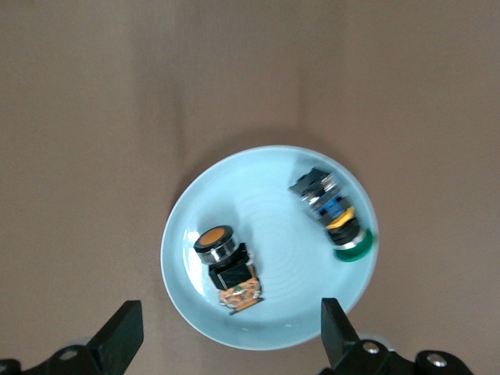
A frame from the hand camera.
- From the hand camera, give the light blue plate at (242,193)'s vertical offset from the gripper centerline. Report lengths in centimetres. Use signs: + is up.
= 5.2
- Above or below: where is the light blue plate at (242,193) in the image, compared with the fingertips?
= above
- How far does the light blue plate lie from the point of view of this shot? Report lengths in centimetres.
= 25.6
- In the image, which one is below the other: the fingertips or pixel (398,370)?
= pixel (398,370)
